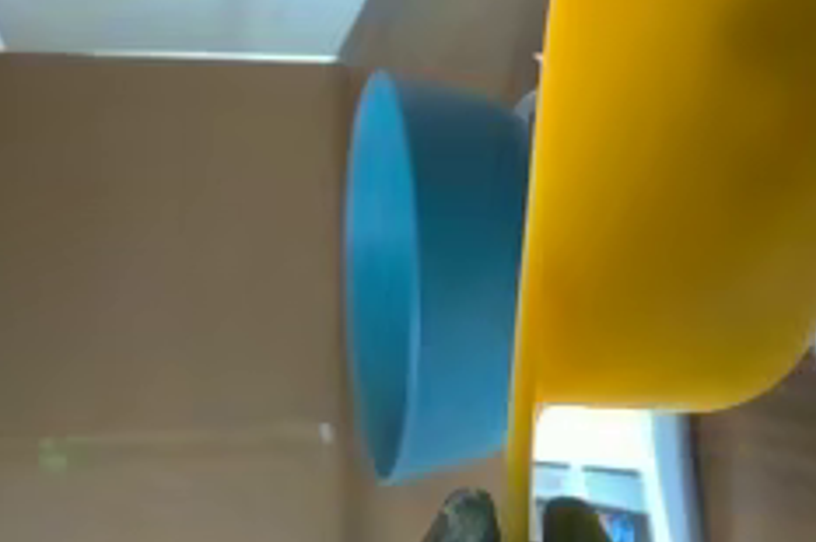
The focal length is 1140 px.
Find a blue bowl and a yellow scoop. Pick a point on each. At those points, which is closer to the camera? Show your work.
Blue bowl: at (439, 152), depth: about 41.4 cm
Yellow scoop: at (695, 176), depth: about 10.4 cm
Compare the depths: 10.4 < 41.4
Closer: yellow scoop
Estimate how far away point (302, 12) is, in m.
1.16
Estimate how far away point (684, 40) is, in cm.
10.4
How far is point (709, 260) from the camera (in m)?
0.10
